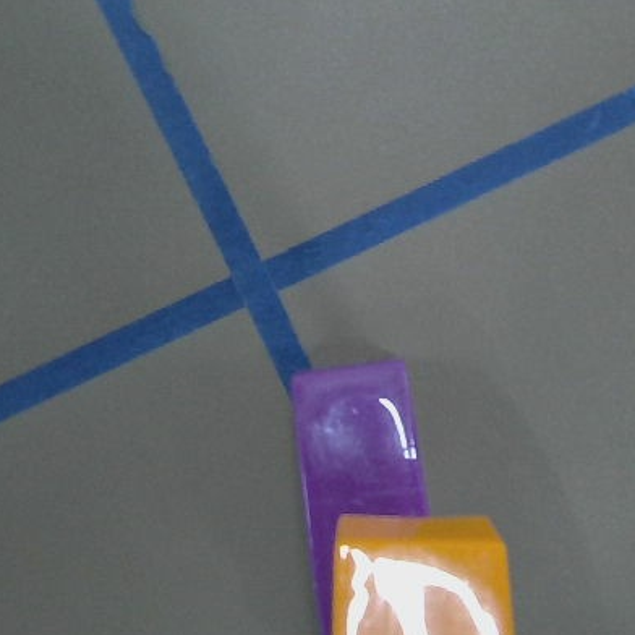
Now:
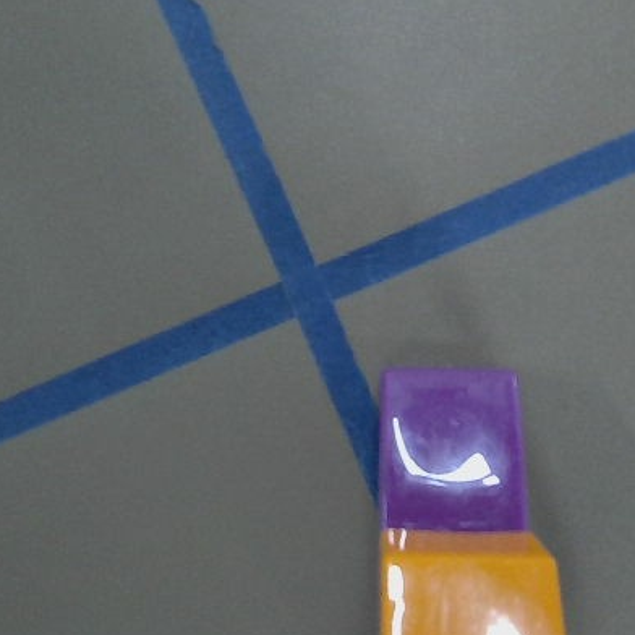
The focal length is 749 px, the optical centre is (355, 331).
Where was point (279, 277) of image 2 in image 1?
[229, 272]
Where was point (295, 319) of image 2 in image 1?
[245, 309]
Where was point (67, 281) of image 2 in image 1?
[42, 282]
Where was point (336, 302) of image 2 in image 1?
[280, 292]
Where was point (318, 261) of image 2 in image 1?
[263, 257]
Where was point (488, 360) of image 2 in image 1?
[414, 337]
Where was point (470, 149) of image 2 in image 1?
[391, 155]
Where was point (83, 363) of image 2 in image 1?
[59, 355]
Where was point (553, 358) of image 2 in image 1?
[469, 334]
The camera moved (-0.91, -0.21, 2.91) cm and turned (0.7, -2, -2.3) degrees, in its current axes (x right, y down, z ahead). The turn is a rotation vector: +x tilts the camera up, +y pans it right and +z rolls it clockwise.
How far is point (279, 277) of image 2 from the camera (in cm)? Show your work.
In image 1: (229, 272)
Lens distortion: small
Corrected for the turn = (229, 272) rotated by (-0.7, 2, 2.3) degrees = (258, 277)
Parallax in x = 258 - 279 = -21 px
Pixels from centre = 258 - 355 = -97 px
Depth = (focal length * move right - pixels from centre * move ahead) / parallax = (749 * (-0.91) - (-97) * 2.91) / (-21) = (-681.59 - (-282.27)) / (-21) = -399.32 / (-21) = 19.0 cm
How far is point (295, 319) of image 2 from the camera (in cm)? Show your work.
In image 1: (245, 309)
Lens distortion: small
Corrected for the turn = (245, 309) rotated by (-0.7, 2, 2.3) degrees = (272, 314)
Parallax in x = 272 - 295 = -23 px
Pixels from centre = 272 - 355 = -83 px
Depth = (focal length * move right - pixels from centre * move ahead) / parallax = (749 * (-0.91) - (-83) * 2.91) / (-23) = (-681.59 - (-241.53)) / (-23) = -440.06 / (-23) = 19.1 cm
